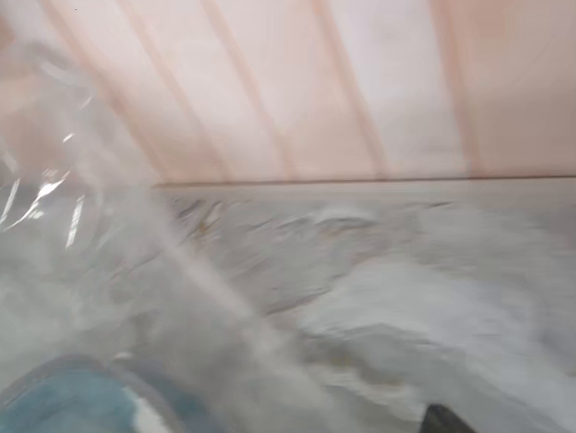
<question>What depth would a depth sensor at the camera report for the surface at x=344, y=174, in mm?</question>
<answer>About 449 millimeters</answer>
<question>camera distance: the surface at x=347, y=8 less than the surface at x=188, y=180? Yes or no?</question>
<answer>Yes</answer>
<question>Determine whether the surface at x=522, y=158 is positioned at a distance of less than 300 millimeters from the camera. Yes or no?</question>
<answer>No</answer>
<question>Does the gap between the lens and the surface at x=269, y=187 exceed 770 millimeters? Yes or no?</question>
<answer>No</answer>
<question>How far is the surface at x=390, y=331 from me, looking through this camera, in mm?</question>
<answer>About 350 millimeters</answer>
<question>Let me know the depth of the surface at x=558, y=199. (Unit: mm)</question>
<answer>About 365 millimeters</answer>
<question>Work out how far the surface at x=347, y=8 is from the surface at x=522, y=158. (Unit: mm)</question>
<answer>About 153 millimeters</answer>
